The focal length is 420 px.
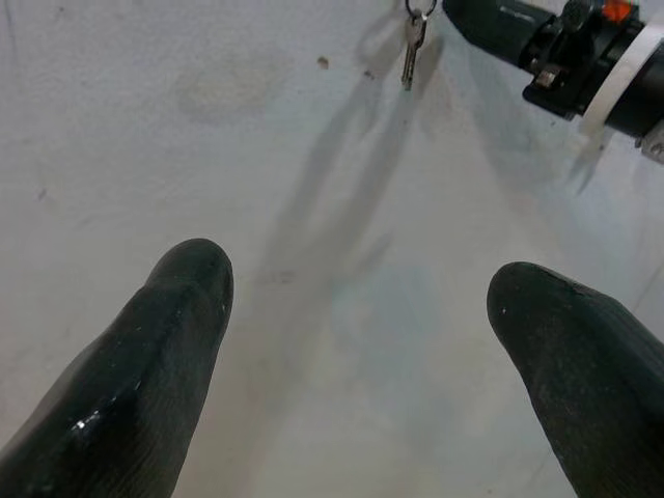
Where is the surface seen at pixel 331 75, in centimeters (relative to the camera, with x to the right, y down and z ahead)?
(-0.3, -12.4, 29.8)

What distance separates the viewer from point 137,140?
11.35 inches

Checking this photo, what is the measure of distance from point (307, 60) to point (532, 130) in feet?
0.667

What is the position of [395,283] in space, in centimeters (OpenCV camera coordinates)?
(5.8, 3.2, 41.4)

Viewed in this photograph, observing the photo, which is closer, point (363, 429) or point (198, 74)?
point (198, 74)

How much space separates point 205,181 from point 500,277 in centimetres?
26.2

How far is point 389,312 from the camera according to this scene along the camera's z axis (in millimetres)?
432

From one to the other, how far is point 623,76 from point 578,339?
0.198 meters

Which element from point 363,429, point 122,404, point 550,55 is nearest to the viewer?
point 122,404

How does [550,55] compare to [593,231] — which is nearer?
[550,55]

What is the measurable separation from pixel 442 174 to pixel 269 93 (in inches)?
6.32

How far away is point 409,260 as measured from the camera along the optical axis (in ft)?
1.324

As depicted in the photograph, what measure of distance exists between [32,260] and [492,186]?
38.0 centimetres

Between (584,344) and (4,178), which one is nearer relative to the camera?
(584,344)

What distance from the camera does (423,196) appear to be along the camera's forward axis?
0.370m

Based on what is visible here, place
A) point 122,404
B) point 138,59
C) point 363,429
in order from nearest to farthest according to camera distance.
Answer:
point 122,404
point 138,59
point 363,429

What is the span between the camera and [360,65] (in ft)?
0.982

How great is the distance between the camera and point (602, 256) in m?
0.467

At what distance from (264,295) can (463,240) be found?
195mm

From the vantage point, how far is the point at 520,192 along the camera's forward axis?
0.393 meters

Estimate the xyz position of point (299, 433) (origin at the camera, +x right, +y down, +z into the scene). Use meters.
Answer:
(-0.044, 0.215, 0.498)

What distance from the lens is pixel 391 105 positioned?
31.9cm

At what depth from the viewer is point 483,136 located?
353 millimetres
